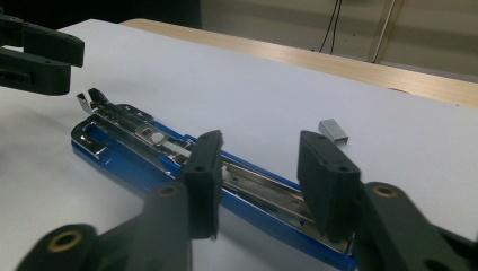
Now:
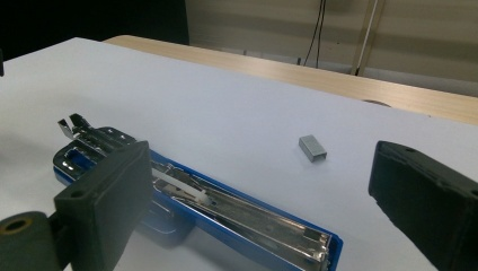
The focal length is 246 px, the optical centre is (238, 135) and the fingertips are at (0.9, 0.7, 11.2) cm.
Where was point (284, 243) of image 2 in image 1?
[310, 219]
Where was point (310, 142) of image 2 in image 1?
[331, 126]
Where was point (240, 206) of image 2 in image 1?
[263, 182]
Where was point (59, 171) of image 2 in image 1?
[77, 144]
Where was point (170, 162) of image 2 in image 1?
[189, 137]
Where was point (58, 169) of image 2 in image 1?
[76, 143]
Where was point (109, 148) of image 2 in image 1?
[127, 123]
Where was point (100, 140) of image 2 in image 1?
[118, 116]
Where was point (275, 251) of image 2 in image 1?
[300, 227]
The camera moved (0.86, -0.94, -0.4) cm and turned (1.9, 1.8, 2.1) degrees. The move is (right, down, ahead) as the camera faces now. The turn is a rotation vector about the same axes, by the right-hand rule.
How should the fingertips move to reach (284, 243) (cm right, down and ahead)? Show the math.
In image 1: (310, 219)
Lens distortion: small
Corrected for the turn = (310, 219) rotated by (-1.9, -1.8, -2.1) degrees = (306, 225)
Parallax in x = 306 - 284 = 22 px
Pixels from centre = 306 - 238 = 68 px
Depth = (focal length * move right - pixels from centre * move ahead) / parallax = (246 * 0.86 - 68 * (-0.4)) / 22 = (211.56 - (-27.2)) / 22 = 238.76 / 22 = 10.9 cm
Right of the camera = (x - centre x) * depth / focal length = (284 - 238) * 10.9 / 246 = 2.0 cm
Down from the camera = (y - centre y) * depth / focal length = (243 - 135) * 10.9 / 246 = 4.8 cm
From the fingertips = (right, down, depth) - fingertips = (2.0, 4.8, 10.9) - (0.9, 0.7, 11.2) = (1.1, 4.1, -0.3) cm
Between the fingers? no
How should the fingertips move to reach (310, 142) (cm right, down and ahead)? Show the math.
In image 1: (331, 126)
Lens distortion: small
Corrected for the turn = (331, 126) rotated by (-1.9, -1.8, -2.1) degrees = (322, 131)
Parallax in x = 322 - 310 = 12 px
Pixels from centre = 322 - 238 = 84 px
Depth = (focal length * move right - pixels from centre * move ahead) / parallax = (246 * 0.86 - 84 * (-0.4)) / 12 = (211.56 - (-33.6)) / 12 = 245.16 / 12 = 20.4 cm
Right of the camera = (x - centre x) * depth / focal length = (310 - 238) * 20.4 / 246 = 6.0 cm
Down from the camera = (y - centre y) * depth / focal length = (142 - 135) * 20.4 / 246 = 0.6 cm
From the fingertips = (right, down, depth) - fingertips = (6.0, 0.6, 20.4) - (0.9, 0.7, 11.2) = (5.1, -0.1, 9.2) cm
Between the fingers? no
